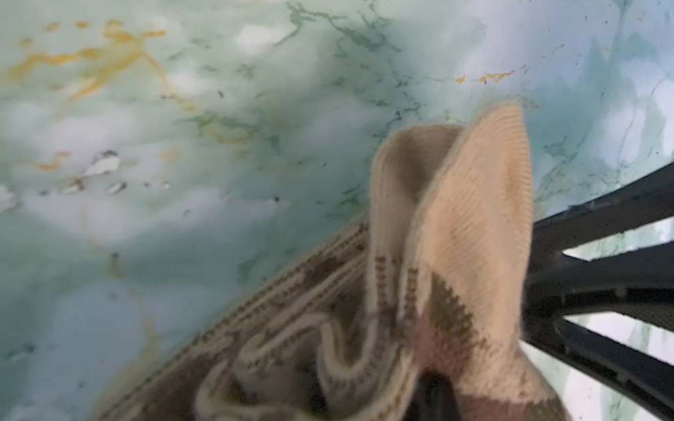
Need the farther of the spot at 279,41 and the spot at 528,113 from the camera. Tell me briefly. The spot at 528,113 lies farther out.
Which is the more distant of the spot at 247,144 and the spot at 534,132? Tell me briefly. It's the spot at 534,132.
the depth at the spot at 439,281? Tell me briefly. I'd estimate 7.9 centimetres.
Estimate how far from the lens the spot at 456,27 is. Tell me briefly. Approximately 13.1 centimetres.
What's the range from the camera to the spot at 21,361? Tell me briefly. 8.7 centimetres, roughly.
